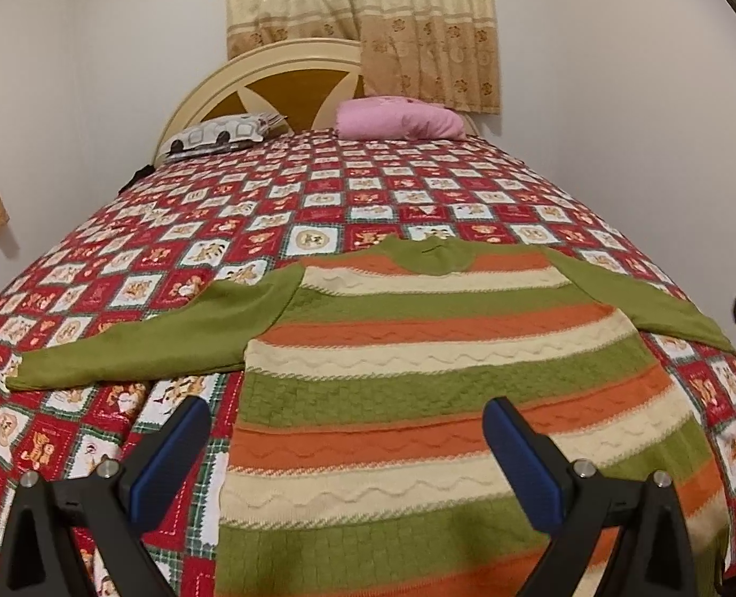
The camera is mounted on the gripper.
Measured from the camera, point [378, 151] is 1039 millimeters away.
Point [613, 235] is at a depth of 542 millimeters.
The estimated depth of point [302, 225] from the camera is 509 millimeters.
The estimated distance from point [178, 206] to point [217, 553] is 812 millimeters.
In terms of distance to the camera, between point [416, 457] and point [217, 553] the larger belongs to point [416, 457].
